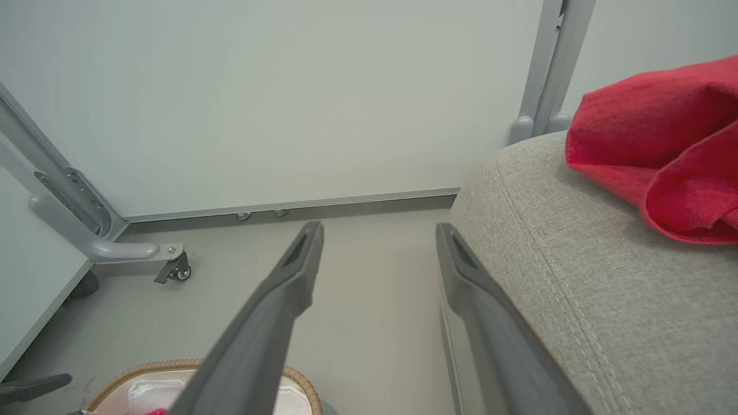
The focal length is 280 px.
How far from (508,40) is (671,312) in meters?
0.459

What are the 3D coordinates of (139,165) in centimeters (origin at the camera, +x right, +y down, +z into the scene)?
(-50.2, -9.0, 60.2)

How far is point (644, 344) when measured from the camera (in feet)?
0.441

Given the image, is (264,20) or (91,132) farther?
(91,132)

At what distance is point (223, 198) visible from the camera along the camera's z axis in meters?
0.666

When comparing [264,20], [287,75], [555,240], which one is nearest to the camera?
[555,240]

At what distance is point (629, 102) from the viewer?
159mm

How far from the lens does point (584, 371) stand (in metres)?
0.144

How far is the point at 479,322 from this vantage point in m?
0.068

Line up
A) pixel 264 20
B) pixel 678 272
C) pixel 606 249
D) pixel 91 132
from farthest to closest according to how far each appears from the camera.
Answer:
pixel 91 132 → pixel 264 20 → pixel 606 249 → pixel 678 272

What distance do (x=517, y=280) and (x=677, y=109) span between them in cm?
13.3

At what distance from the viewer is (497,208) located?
0.823 ft

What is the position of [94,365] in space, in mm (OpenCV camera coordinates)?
(-522, 303, 504)

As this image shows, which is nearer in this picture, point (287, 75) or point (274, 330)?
point (274, 330)

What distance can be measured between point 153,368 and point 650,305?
1.605ft

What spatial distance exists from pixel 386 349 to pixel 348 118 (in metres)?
0.420

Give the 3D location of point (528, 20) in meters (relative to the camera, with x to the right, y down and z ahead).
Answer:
(0.252, -0.295, 0.433)

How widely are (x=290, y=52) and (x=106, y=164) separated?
0.496 metres

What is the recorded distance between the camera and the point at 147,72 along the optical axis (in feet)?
1.562

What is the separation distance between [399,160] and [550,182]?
1.270ft

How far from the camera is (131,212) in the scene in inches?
27.31

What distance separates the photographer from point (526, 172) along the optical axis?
0.830 ft

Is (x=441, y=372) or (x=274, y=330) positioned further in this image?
(x=441, y=372)
